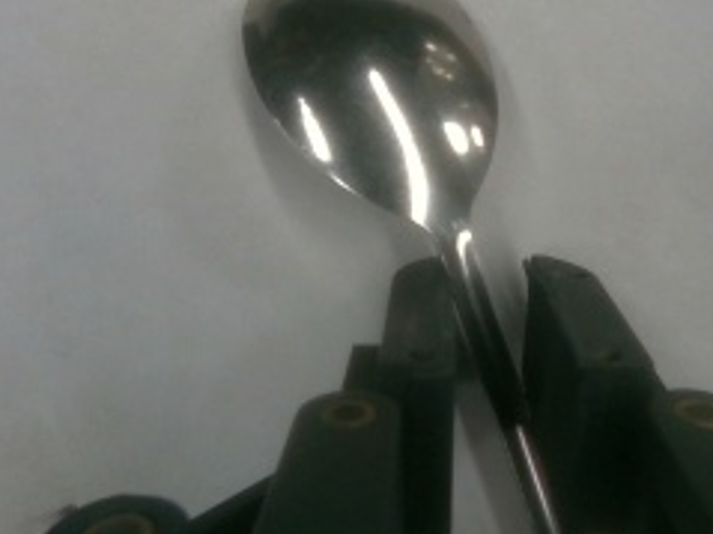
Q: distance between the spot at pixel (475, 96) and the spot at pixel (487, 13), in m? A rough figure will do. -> 0.03m.
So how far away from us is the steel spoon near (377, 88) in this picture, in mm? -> 86mm.
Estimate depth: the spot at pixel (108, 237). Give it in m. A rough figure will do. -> 0.11m.
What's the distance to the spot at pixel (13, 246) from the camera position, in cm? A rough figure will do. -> 11cm.
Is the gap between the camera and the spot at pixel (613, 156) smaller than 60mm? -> No.
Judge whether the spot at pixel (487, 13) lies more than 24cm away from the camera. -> No.
